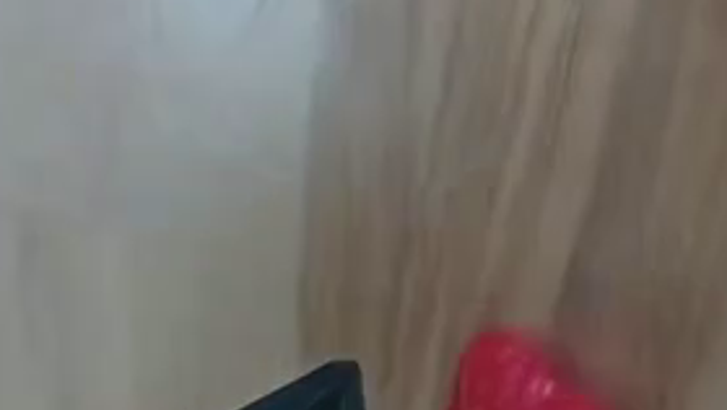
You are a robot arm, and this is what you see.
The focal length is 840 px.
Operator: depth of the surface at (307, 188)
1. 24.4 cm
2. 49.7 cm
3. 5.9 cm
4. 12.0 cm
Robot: 4
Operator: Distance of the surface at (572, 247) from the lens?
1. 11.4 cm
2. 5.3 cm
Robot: 1
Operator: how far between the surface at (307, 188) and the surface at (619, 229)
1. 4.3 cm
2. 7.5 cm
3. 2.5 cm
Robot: 1
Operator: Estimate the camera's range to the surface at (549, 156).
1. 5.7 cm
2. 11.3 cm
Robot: 2
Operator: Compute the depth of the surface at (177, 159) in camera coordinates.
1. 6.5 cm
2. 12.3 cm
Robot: 2
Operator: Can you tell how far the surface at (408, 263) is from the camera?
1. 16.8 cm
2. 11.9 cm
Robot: 2
